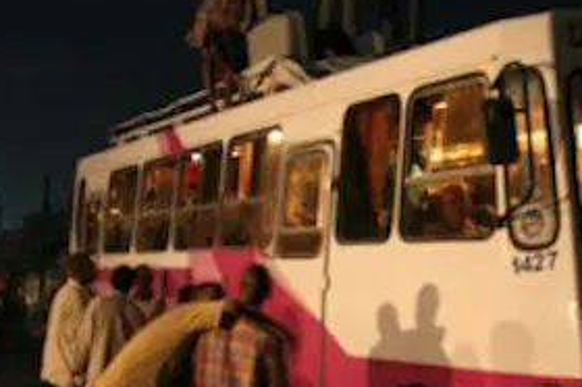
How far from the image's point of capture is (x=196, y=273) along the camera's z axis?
1034 centimetres

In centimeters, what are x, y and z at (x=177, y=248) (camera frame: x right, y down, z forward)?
(-98, 48, 1085)

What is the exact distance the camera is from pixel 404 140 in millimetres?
7573

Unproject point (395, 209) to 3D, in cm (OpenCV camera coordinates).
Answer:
(65, 10, 759)

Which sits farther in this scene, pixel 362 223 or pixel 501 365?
pixel 362 223

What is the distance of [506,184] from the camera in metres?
6.66

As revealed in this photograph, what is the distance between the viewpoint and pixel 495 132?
21.1 ft

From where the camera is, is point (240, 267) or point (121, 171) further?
point (121, 171)

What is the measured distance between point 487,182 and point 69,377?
378 centimetres

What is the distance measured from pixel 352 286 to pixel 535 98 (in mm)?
1996

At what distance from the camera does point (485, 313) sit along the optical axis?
6.68 m

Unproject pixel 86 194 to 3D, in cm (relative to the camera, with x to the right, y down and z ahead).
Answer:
(-222, 2, 1373)

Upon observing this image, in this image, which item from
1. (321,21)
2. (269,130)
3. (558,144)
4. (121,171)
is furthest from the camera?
(321,21)

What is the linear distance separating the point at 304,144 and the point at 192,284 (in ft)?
6.85

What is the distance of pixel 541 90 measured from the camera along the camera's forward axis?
21.4 feet

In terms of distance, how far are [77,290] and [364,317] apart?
2.67m

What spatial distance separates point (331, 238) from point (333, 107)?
909 mm

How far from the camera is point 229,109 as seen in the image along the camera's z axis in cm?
1028

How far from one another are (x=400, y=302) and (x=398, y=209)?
0.58 m

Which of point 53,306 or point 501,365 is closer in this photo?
point 501,365

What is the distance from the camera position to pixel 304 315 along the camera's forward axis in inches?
334

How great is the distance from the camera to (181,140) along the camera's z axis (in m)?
11.2

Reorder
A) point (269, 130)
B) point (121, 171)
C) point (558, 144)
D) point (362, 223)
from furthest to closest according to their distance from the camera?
point (121, 171) > point (269, 130) > point (362, 223) > point (558, 144)
